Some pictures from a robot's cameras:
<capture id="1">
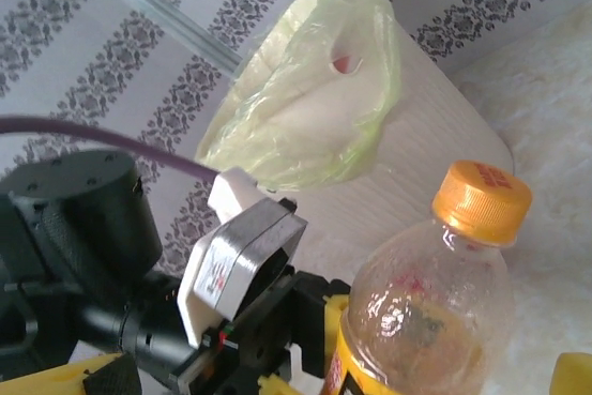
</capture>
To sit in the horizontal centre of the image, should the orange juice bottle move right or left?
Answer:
left
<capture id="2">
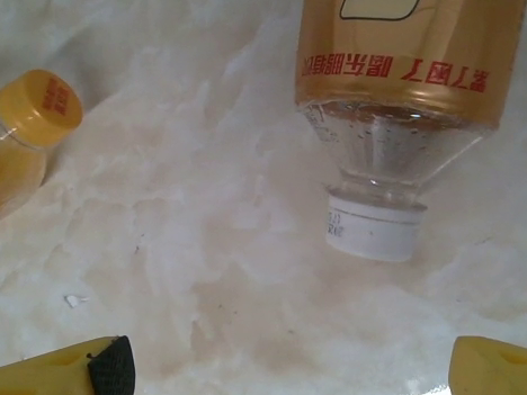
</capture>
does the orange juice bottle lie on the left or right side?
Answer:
right
